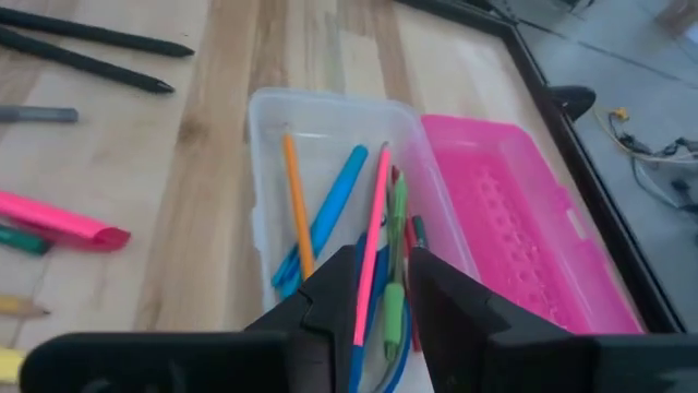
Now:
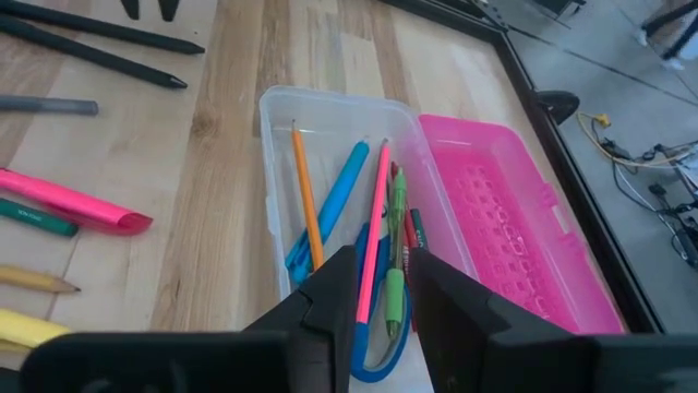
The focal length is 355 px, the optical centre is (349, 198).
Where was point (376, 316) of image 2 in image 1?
[373, 334]
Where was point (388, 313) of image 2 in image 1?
[386, 333]
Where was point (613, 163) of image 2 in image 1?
[632, 158]
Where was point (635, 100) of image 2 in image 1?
[654, 93]
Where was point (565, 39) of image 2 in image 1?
[579, 32]
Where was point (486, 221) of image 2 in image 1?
[495, 227]
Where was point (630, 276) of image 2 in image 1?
[655, 285]
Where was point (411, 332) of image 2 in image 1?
[412, 352]
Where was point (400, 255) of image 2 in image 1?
[400, 268]
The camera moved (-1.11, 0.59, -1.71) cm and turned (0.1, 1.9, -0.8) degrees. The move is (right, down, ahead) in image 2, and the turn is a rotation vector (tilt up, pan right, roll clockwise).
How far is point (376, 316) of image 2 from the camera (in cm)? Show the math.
In image 1: (373, 334)
Lens distortion: small
Without the rotation = (373, 334) rotated by (-0.1, -1.9, 0.8) degrees = (359, 335)
Parallax in y = 335 - 316 = 19 px
Pixels from centre = 335 - 198 = 137 px
Depth = (focal length * move down - pixels from centre * move ahead) / parallax = (355 * 0.59 - 137 * (-1.71)) / 19 = (209.45 - (-234.27)) / 19 = 443.72 / 19 = 23.4 cm
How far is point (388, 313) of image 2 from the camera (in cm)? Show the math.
In image 1: (386, 333)
Lens distortion: small
Without the rotation = (386, 333) rotated by (-0.1, -1.9, 0.8) degrees = (372, 334)
Parallax in y = 334 - 313 = 21 px
Pixels from centre = 334 - 198 = 136 px
Depth = (focal length * move down - pixels from centre * move ahead) / parallax = (355 * 0.59 - 136 * (-1.71)) / 21 = (209.45 - (-232.56)) / 21 = 442.01 / 21 = 21.0 cm
